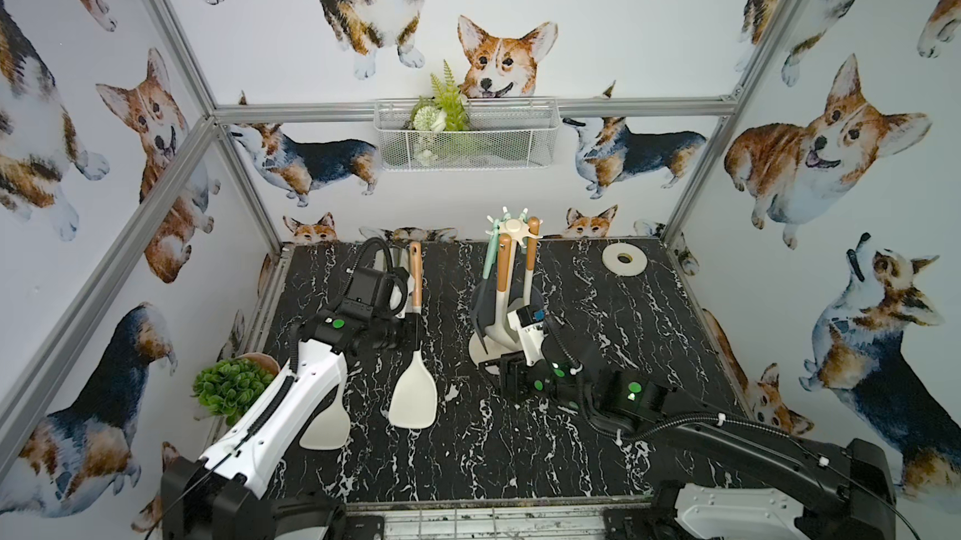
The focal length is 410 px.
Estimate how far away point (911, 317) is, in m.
0.619
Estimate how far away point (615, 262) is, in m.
1.182
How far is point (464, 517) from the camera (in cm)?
78.4
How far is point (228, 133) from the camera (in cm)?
97.4
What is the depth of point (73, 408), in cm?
58.6
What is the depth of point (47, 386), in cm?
52.1
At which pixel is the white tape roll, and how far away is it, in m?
(637, 264), 1.180 m
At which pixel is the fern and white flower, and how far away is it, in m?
(445, 111), 0.831 m
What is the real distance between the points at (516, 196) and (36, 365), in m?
1.006
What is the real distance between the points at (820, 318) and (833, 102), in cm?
39.3
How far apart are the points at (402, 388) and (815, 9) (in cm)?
104.8
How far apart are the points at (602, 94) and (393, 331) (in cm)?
72.9
